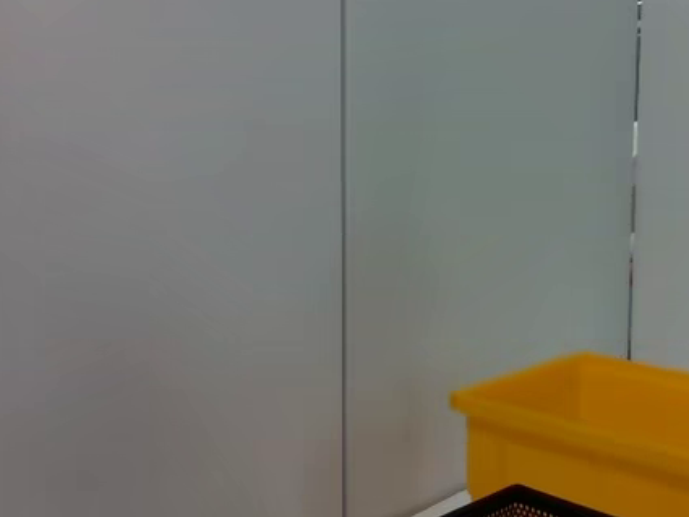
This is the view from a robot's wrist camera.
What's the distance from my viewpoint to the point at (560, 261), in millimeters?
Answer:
around 838mm
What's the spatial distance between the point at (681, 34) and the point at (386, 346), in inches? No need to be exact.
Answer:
around 17in
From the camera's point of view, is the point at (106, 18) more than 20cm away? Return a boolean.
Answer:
true
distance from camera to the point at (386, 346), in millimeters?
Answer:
around 673mm
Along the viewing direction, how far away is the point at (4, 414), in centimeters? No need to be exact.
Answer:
around 47cm
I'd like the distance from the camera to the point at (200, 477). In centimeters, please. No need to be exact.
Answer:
around 56cm
